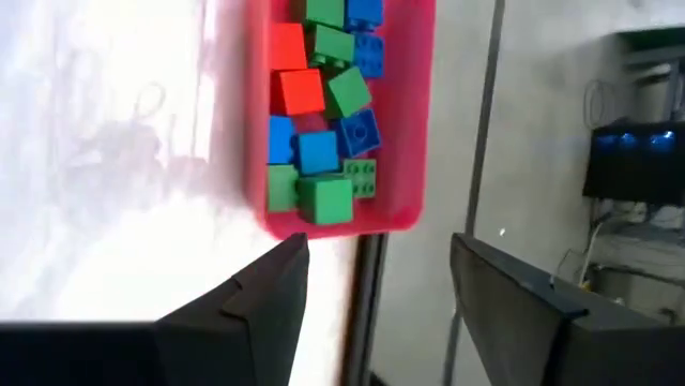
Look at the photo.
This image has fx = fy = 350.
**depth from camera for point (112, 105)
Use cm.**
Approximately 21.4 centimetres

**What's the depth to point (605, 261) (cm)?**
Approximately 236.1 centimetres

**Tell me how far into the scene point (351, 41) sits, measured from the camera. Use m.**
Approximately 0.256 metres

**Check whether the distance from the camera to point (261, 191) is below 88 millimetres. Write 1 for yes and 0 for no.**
0

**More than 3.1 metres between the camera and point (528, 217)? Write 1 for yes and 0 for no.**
0

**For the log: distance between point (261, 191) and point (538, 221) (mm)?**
Approximately 2164 millimetres

